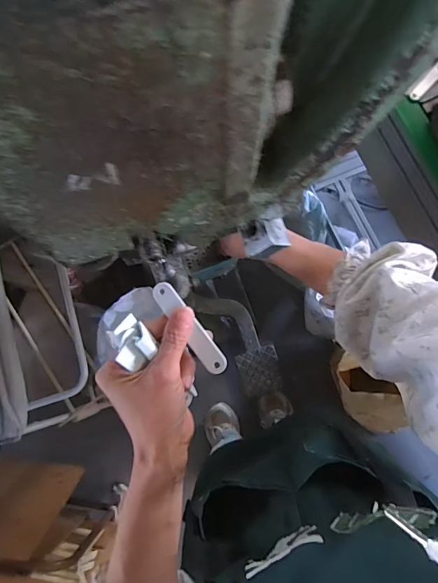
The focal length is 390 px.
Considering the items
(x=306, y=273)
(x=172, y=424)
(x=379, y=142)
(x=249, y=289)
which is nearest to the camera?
(x=172, y=424)

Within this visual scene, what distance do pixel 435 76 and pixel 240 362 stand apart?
0.892 m

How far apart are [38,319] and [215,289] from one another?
0.569 metres

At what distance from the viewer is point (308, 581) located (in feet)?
0.702

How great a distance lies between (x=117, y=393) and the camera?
30.4cm

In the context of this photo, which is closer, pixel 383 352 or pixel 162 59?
pixel 162 59

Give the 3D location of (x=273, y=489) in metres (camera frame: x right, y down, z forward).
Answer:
(0.061, 0.221, 0.435)

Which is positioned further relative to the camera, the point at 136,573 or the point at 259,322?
the point at 259,322

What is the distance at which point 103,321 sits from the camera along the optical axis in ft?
3.456

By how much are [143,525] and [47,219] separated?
259mm

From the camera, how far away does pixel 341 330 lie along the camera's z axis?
1.255 feet

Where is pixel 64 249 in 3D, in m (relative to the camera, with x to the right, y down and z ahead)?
(-0.067, -0.018, 0.168)

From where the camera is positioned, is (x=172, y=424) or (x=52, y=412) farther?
(x=52, y=412)

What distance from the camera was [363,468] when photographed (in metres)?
0.435

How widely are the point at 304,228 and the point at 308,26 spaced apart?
123.6cm

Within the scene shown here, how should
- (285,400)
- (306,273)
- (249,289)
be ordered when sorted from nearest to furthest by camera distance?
(306,273), (285,400), (249,289)

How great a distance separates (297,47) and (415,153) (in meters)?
0.582

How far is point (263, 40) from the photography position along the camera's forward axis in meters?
0.099

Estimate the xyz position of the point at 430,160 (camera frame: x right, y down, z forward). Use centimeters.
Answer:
(34.0, -21.1, 62.6)

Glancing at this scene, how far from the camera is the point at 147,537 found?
30.2cm

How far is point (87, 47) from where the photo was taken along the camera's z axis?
8.3cm

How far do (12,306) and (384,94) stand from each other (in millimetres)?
1302

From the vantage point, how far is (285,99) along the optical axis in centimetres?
14.4
